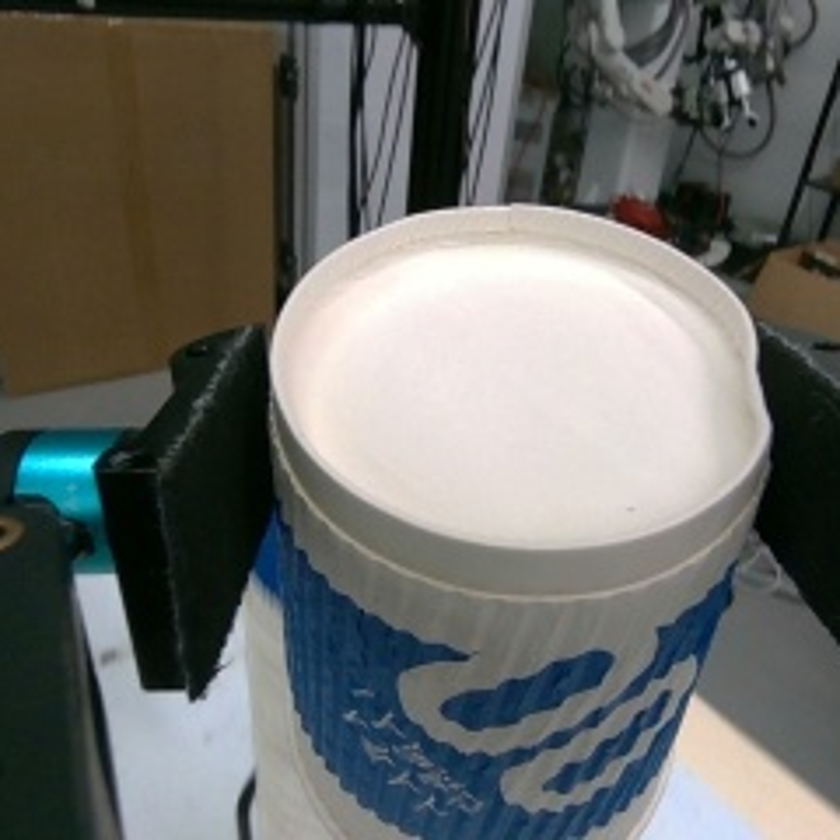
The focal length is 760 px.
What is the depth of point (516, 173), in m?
3.07
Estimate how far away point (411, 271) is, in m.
0.11
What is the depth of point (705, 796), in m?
0.52
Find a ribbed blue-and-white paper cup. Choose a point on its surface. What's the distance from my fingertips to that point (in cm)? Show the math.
Where the fingertips would meet: at (504, 462), depth ≈ 11.2 cm
Ribbed blue-and-white paper cup: at (519, 425), depth ≈ 8.9 cm
Forward = object depth - fingertip depth = 8.9 - 11.2 = -2.3 cm
Right of the fingertips ≈ 0.0 cm
Down from the fingertips ≈ -0.6 cm
Straight-line distance = sqrt(forward^2 + right^2 + down^2) = sqrt((-2.3)^2 + 0.0^2 + (-0.6)^2) = 2.4 cm
